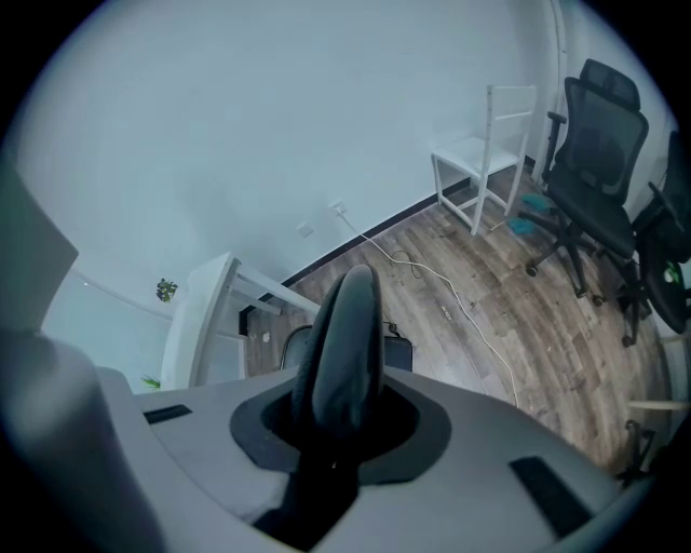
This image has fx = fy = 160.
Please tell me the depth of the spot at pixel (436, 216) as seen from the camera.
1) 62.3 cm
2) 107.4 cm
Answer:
2
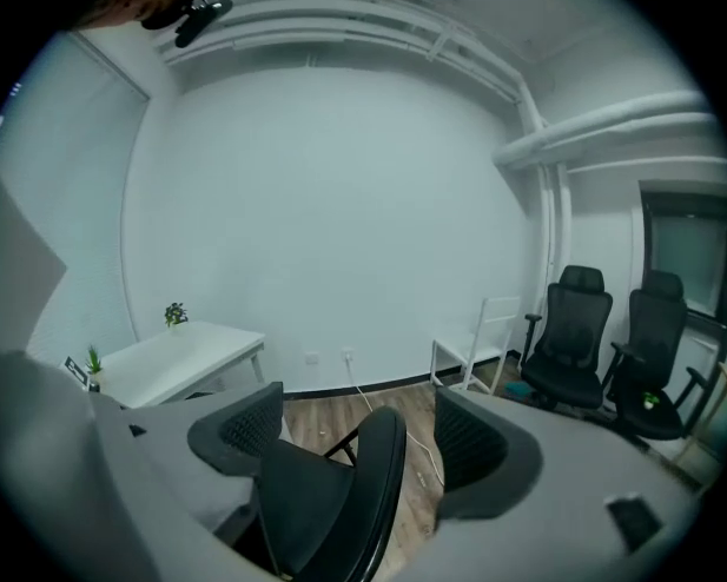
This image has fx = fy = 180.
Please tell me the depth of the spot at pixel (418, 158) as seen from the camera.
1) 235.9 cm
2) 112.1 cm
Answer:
2
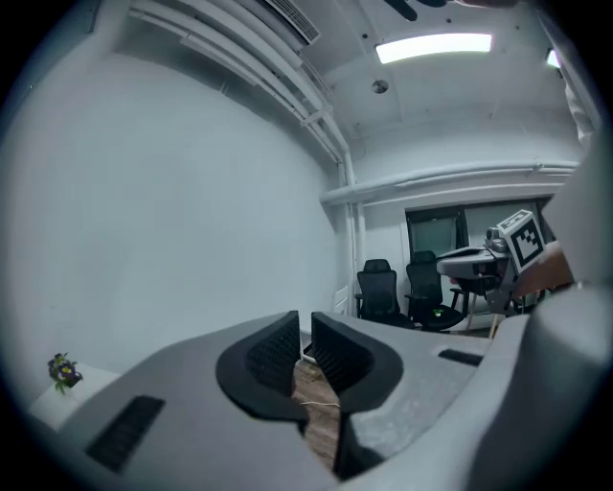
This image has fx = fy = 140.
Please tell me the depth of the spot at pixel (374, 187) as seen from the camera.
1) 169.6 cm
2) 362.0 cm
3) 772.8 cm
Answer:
1
